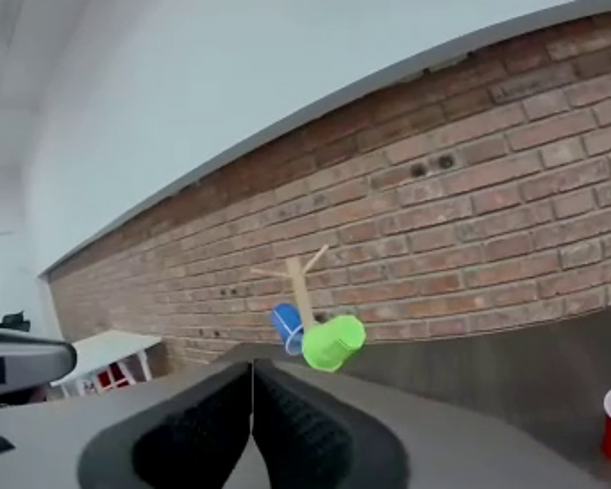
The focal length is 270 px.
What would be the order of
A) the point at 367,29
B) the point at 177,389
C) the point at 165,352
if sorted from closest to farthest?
the point at 177,389 → the point at 367,29 → the point at 165,352

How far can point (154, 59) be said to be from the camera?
87.5 centimetres

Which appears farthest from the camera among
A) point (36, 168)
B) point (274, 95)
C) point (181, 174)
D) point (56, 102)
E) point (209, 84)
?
point (36, 168)

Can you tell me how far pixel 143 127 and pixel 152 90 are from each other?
0.168 meters

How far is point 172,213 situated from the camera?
1160mm

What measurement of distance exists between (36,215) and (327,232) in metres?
3.399

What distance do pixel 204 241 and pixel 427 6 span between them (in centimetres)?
107.8

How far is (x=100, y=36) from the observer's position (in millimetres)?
1074

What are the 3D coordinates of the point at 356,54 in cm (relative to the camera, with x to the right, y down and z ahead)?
(13.7, -44.9, 56.7)

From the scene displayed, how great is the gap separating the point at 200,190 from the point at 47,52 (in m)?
2.280

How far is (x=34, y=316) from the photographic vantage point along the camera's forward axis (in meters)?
2.520

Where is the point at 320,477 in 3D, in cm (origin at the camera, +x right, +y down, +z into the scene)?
(0.7, 7.1, 7.0)

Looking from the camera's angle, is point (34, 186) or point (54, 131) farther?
point (34, 186)

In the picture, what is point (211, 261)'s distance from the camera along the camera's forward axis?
3.551ft

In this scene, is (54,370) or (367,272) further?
(367,272)

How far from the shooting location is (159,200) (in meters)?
1.100

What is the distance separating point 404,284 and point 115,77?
5.271 feet

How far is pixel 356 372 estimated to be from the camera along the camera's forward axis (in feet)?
2.220

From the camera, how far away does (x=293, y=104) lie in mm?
661

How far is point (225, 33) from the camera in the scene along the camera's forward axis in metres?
0.706

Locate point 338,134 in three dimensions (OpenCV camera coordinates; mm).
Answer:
(104, -322, 768)

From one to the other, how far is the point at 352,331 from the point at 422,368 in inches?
14.35

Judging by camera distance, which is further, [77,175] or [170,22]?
[77,175]
